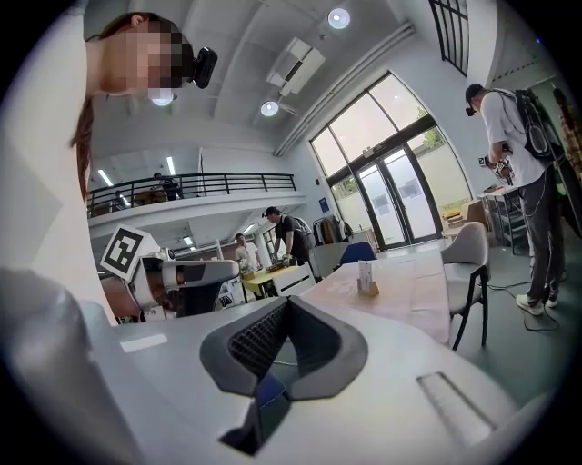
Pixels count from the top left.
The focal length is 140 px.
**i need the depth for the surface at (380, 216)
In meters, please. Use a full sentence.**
The depth of the surface at (380, 216) is 3.479 meters.

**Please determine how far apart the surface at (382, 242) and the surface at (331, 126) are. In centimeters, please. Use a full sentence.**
The Euclidean distance from the surface at (382, 242) to the surface at (331, 126) measures 413.6 centimeters.

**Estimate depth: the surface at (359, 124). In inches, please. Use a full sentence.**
Along the camera's viewing axis, the surface at (359, 124) is 127.2 inches out.

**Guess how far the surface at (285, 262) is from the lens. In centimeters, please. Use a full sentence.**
The surface at (285, 262) appears at a camera distance of 203.8 centimeters.

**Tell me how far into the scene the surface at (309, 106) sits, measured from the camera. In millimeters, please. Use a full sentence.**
Measured from the camera, the surface at (309, 106) is 3639 millimeters away.

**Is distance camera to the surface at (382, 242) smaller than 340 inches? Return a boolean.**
true

